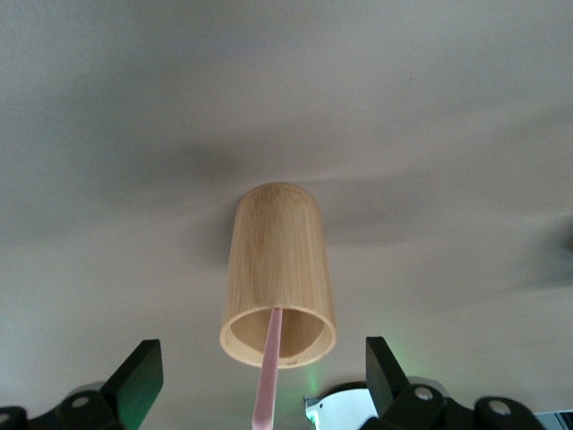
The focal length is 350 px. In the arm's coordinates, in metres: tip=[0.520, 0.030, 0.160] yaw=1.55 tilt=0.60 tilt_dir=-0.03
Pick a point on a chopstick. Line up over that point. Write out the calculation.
Chopstick: at (273, 340)
Spot straight below the gripper: (265, 342)
Gap right in the picture ≈ 0.002 m
Gap up in the picture ≈ -0.015 m
Picture right, in the arm's axes = (cos(yaw), sin(yaw)) = (cos(1.55), sin(1.55)) = (0.021, 1.000)
Picture up, in the arm's axes = (-sin(yaw), cos(yaw)) = (-1.000, 0.021)
Move = gap right × picture right + gap up × picture up = 0.002 × (0.021, 1.000) + (-0.015) × (-1.000, 0.021) = (0.015, 0.002) m
Target = tip + move = (0.520, 0.030) + (0.015, 0.002) = (0.535, 0.032) m
Length of the move = √(0.015² + 0.002²) = 0.015 m
Lined up before moving (within 0.02 m)? 0.015 < 0.02, so yes
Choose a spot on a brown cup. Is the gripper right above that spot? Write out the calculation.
Brown cup: at (277, 261)
Spot straight below the gripper: (265, 342)
Gap right in the picture ≈ 0.003 m
Gap up in the picture ≈ -0.025 m (measured in the arm's xy plane; from this camera angle, the point appears above the landing spot)
Picture right, in the arm's axes = (cos(yaw), sin(yaw)) = (cos(1.55), sin(1.55)) = (0.021, 1.000)
Picture up, in the arm's axes = (-sin(yaw), cos(yaw)) = (-1.000, 0.021)
Move = gap right × picture right + gap up × picture up = 0.003 × (0.021, 1.000) + (-0.025) × (-1.000, 0.021) = (0.025, 0.002) m
Target = tip + move = (0.520, 0.030) + (0.025, 0.002) = (0.545, 0.032) m
Length of the move = √(0.025² + 0.002²) = 0.025 m
Lined up (within 0.02 m)? 0.025 ≥ 0.02, so no
